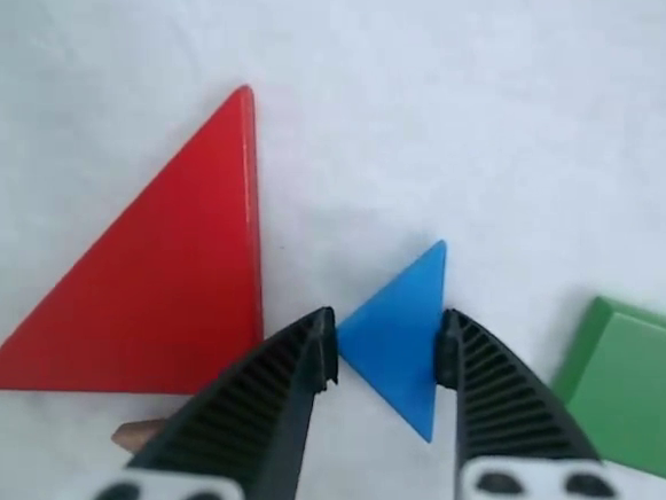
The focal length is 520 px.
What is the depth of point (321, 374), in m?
0.11
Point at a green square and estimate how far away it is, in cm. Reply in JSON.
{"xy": [642, 387], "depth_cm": 11.8}
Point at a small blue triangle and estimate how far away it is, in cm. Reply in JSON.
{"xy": [401, 318], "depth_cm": 11.4}
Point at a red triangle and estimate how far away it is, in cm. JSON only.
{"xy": [161, 297], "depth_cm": 12.0}
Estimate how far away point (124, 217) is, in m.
0.12
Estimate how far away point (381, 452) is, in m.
0.14
